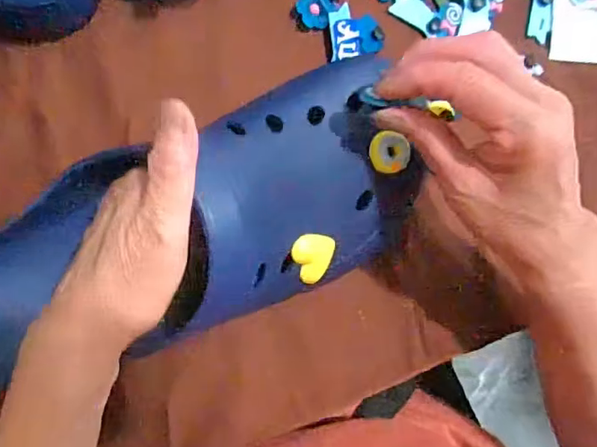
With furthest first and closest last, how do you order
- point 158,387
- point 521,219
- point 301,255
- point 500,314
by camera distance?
point 500,314, point 158,387, point 301,255, point 521,219

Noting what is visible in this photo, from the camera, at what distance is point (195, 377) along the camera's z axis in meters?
0.333

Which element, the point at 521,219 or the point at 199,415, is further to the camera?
the point at 199,415

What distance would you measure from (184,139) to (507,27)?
295 millimetres

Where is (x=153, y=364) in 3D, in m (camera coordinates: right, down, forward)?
(-0.089, 0.086, 0.324)

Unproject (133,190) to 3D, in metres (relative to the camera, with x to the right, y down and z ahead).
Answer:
(-0.075, -0.015, 0.240)

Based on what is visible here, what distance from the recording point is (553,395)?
1.140 feet

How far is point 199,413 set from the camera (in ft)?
1.091

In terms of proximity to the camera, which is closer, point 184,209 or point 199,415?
point 184,209

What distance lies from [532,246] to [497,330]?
0.415ft

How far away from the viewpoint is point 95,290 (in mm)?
231

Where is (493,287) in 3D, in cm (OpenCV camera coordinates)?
(13.0, 4.3, 37.1)

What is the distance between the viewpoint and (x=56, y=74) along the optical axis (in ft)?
1.103

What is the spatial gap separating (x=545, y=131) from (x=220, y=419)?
0.245 meters

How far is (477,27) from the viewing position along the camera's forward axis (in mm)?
391

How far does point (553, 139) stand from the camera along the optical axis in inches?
9.50

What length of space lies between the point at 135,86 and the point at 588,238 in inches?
11.15

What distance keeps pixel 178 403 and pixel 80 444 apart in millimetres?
84

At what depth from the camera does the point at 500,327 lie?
374 millimetres

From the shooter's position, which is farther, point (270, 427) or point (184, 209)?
point (270, 427)

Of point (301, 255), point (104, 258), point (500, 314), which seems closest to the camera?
point (104, 258)

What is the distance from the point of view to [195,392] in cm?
33.3

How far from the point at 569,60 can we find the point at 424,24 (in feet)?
0.382
